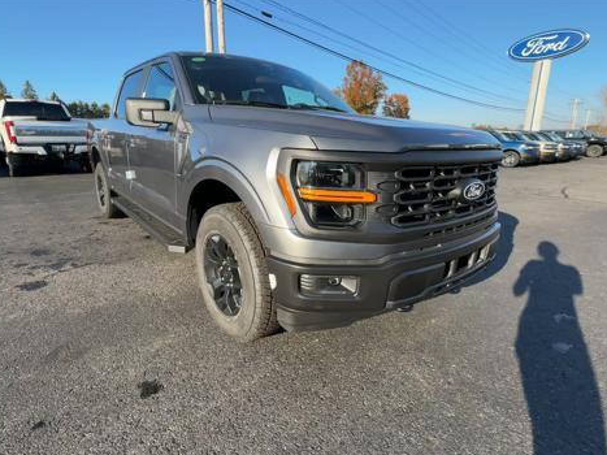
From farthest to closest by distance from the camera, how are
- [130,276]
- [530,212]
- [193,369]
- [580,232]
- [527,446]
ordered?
[530,212]
[580,232]
[130,276]
[193,369]
[527,446]

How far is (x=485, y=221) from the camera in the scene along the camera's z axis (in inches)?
99.8

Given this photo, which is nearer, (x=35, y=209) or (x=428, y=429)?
(x=428, y=429)

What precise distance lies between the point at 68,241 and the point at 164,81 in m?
2.44

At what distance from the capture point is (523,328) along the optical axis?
2779mm

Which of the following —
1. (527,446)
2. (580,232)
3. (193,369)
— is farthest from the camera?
(580,232)

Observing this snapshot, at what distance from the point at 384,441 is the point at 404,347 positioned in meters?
0.81

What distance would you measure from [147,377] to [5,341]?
3.49 ft

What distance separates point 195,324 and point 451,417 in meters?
1.64

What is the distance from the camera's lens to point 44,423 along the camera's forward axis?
1667 millimetres

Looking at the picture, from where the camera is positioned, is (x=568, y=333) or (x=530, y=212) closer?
(x=568, y=333)

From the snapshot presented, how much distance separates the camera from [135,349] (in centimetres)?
228

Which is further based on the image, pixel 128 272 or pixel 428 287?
pixel 128 272

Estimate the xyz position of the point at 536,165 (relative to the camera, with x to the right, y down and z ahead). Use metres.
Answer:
(10.68, -2.86, 18.36)

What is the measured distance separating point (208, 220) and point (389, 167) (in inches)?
45.4

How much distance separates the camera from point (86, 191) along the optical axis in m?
7.84

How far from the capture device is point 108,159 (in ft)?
14.8

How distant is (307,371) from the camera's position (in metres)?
2.17

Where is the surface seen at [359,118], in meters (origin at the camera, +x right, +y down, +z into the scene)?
(0.32, -0.63, 2.22)

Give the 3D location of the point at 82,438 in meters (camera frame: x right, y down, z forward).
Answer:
(-0.97, 0.92, 1.60)

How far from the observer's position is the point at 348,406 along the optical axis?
6.30 feet

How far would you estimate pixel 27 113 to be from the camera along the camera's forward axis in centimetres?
966

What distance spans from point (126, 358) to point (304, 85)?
2.70 m
